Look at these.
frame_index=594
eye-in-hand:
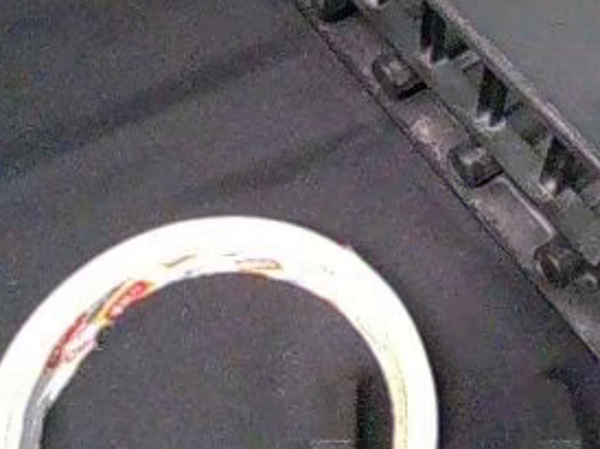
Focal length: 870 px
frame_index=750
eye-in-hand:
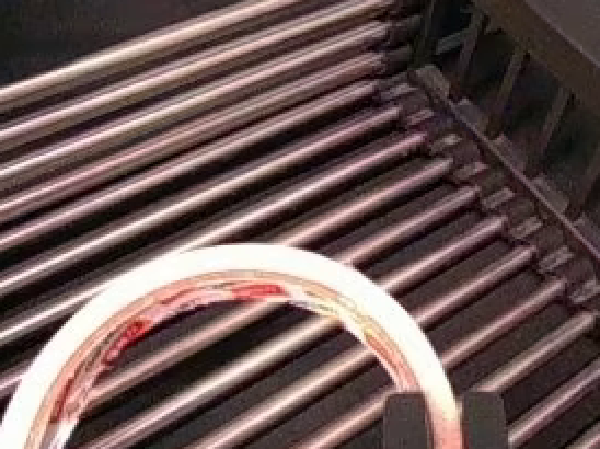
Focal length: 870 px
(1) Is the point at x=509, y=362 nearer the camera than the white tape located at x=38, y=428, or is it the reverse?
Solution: The white tape located at x=38, y=428 sits closer.
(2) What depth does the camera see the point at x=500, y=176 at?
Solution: Looks like 32.5 cm.
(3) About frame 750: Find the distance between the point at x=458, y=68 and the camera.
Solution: 32.9 cm.
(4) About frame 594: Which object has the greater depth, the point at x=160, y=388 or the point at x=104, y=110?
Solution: The point at x=104, y=110, it's more distant.
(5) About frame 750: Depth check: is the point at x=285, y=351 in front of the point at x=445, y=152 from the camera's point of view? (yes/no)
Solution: Yes.
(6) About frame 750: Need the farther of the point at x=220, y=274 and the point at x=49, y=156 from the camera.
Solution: That would be the point at x=49, y=156.
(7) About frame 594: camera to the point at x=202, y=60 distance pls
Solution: Depth: 23.9 cm.
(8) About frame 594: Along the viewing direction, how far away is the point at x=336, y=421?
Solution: 17.5 cm from the camera.
